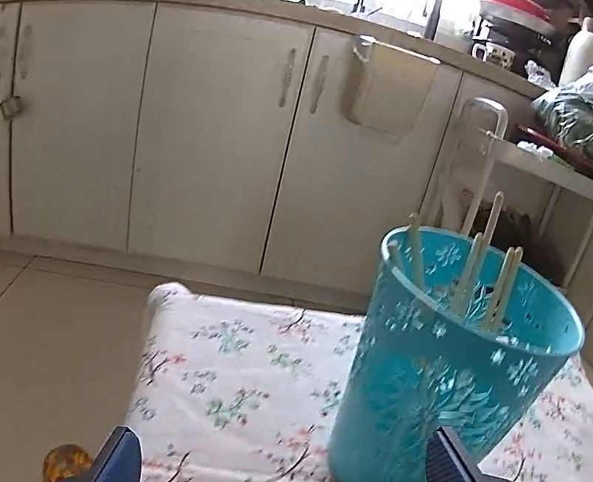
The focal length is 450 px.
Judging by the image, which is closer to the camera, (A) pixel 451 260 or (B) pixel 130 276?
(A) pixel 451 260

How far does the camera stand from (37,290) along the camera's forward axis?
104.6 cm

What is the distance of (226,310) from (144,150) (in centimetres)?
77.1

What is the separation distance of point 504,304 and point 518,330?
0.070ft

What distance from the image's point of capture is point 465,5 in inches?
56.86

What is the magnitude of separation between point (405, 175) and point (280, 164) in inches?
12.21

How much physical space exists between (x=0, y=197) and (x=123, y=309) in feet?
1.655

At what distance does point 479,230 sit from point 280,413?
0.883 metres

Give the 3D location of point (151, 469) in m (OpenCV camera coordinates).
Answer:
(-0.090, 0.138, 0.244)

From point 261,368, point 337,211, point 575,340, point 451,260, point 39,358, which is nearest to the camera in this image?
point 575,340

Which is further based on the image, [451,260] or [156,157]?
[156,157]

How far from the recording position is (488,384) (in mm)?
195

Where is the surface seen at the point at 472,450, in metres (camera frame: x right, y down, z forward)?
(0.100, 0.112, 0.219)

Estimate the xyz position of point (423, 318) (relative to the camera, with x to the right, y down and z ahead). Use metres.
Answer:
(0.059, 0.035, 0.203)

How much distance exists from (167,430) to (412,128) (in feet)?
2.806

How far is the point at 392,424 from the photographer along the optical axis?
230 mm

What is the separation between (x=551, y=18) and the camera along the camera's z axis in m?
1.209

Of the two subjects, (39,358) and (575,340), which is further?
(39,358)

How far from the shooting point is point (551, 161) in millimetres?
820

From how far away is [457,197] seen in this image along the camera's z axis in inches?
39.19

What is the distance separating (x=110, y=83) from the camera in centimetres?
98.5

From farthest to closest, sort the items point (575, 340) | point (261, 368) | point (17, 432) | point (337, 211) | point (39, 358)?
point (337, 211)
point (39, 358)
point (17, 432)
point (261, 368)
point (575, 340)

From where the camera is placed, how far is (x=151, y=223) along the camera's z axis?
1.149m
